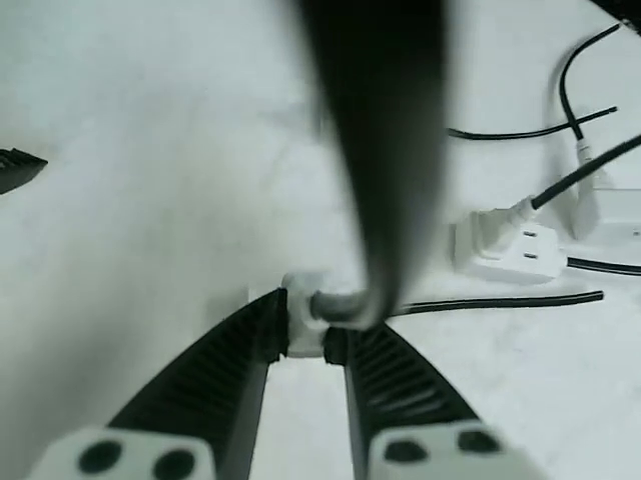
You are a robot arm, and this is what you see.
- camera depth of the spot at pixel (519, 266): 22.4 cm
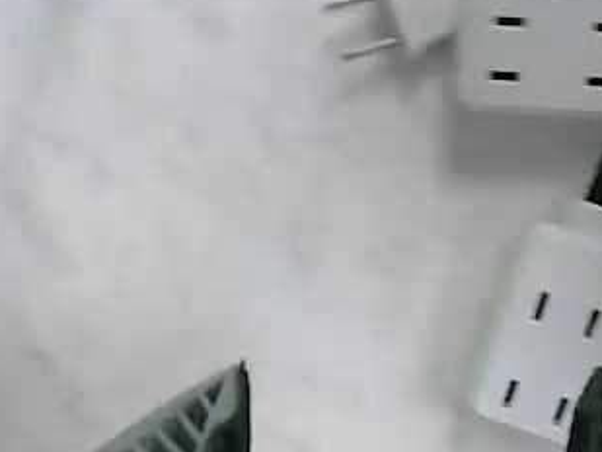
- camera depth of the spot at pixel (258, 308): 22.8 cm
